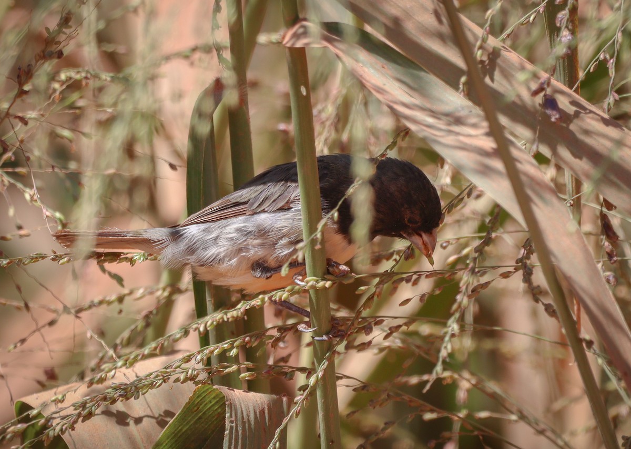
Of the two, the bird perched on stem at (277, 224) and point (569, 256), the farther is the bird perched on stem at (277, 224).
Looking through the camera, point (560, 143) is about 17 centimeters away.
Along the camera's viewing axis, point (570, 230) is 16 centimeters out.
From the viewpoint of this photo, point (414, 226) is 24 centimeters away.
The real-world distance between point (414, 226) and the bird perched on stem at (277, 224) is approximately 4 centimeters.
